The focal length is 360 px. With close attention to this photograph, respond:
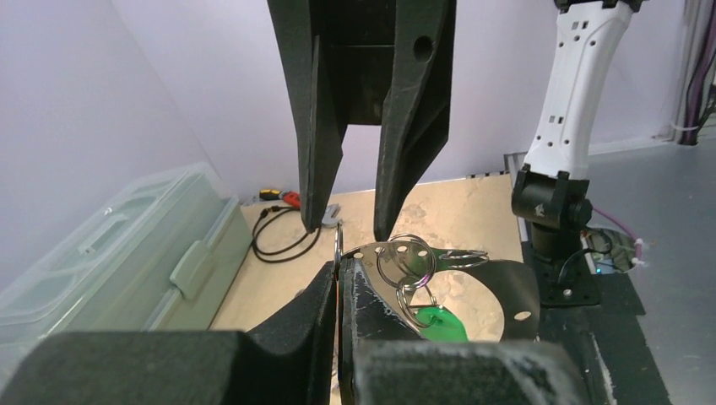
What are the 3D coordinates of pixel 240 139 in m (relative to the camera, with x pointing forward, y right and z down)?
(0.912, -0.311, -0.166)

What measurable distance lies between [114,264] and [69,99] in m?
0.383

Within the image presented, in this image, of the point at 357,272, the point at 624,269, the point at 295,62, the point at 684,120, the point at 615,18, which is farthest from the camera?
the point at 684,120

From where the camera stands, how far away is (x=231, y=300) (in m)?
0.674

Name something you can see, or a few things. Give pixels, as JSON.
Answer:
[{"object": "green tag", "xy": [440, 321]}, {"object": "thin keyring", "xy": [338, 243]}]

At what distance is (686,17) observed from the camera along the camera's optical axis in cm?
55.4

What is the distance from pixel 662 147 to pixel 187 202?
865 millimetres

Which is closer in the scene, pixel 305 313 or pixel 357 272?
pixel 305 313

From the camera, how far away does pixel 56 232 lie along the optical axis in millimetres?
619

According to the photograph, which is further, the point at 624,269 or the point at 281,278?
the point at 281,278

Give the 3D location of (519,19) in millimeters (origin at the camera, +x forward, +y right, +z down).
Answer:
(610, 265, -316)

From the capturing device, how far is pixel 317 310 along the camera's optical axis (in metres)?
0.092

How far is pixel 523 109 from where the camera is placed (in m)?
0.703

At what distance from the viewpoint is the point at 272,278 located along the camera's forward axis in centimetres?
69.1

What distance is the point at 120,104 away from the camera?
75.5cm

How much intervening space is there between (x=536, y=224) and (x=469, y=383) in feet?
1.646

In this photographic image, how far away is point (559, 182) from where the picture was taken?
0.430m

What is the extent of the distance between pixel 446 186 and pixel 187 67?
63.9cm
